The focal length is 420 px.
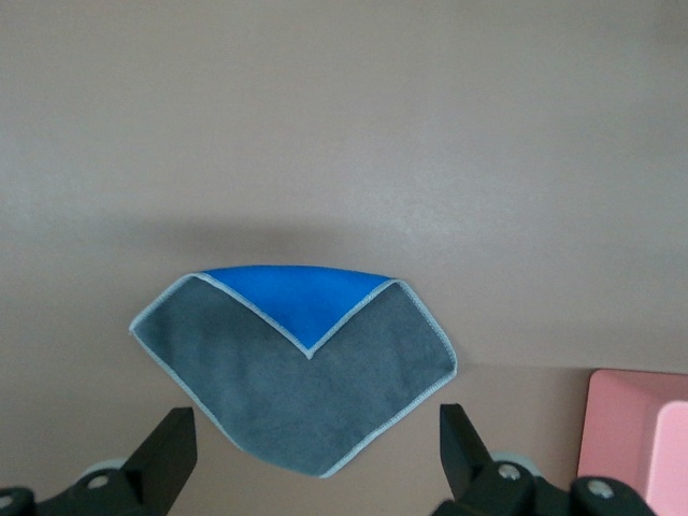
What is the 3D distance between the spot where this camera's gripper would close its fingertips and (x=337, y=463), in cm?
29.0

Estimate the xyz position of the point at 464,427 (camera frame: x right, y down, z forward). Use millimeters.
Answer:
(37, 52, 129)

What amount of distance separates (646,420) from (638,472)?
0.045 metres

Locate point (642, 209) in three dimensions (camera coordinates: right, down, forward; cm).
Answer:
(28.9, -4.9, 40.2)

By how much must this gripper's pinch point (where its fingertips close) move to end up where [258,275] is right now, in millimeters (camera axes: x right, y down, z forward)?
(-73, -44, 235)

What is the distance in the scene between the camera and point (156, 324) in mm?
403

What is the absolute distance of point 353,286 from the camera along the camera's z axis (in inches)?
15.67

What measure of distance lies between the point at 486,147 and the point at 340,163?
14.0 cm

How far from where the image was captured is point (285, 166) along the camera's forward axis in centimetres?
39.4

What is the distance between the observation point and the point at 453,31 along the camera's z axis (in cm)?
38.6

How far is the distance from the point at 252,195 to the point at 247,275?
0.077 m

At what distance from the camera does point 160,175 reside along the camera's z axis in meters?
0.393

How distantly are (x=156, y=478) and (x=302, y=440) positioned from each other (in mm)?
319

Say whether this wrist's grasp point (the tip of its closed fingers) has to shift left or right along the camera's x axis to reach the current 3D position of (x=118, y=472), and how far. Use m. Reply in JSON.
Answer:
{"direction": "left", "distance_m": 0.049}

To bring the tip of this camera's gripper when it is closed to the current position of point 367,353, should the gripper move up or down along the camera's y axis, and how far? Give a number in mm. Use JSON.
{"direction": "down", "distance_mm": 32}

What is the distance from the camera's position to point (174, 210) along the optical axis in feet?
1.298

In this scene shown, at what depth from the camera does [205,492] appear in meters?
0.419

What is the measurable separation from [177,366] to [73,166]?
21.5 centimetres

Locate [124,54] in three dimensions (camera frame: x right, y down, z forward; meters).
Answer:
(-0.207, -0.191, 0.383)

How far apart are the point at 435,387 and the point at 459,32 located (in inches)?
13.39

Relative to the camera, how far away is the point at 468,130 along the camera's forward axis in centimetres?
39.3

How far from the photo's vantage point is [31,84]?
0.384 m
